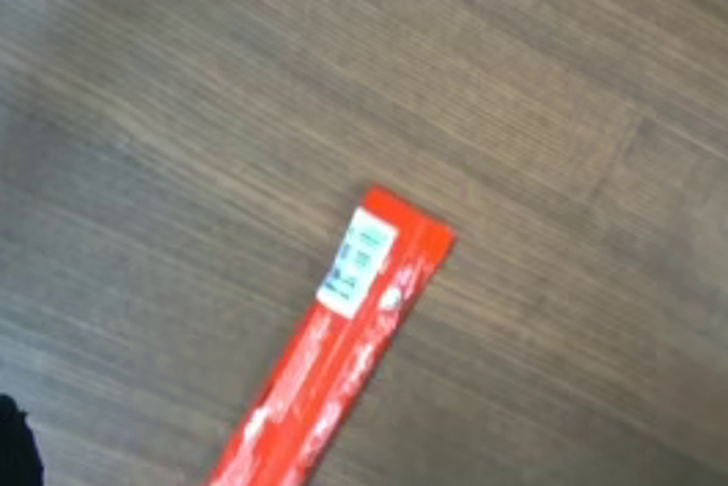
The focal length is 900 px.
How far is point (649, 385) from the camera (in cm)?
33.6
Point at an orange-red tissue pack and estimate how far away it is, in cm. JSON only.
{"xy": [399, 240], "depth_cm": 31.4}
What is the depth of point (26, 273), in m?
0.289
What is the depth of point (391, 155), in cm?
31.4
